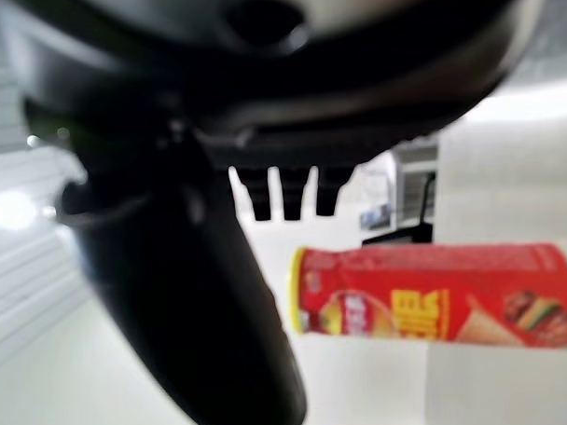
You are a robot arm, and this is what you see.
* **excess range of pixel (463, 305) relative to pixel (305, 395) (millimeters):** 51
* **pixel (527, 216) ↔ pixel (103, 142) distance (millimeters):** 292
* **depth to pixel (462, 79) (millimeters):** 52
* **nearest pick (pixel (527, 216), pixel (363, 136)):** pixel (363, 136)
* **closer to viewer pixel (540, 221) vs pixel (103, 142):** pixel (103, 142)
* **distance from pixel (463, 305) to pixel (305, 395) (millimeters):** 100
